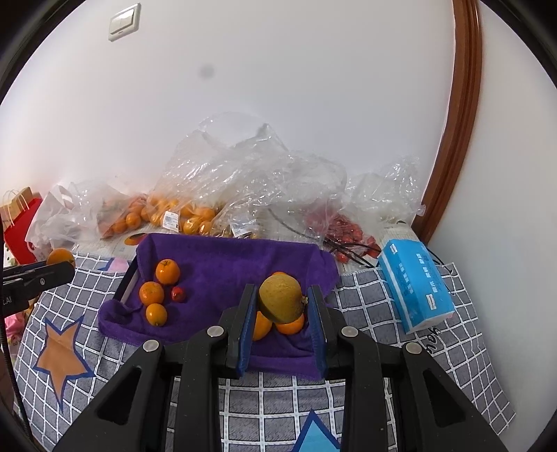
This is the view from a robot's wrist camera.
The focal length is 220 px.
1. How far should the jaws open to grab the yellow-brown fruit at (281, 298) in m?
0.027 metres
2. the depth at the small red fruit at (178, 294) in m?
0.288 metres
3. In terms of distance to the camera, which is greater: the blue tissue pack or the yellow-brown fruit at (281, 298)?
the blue tissue pack
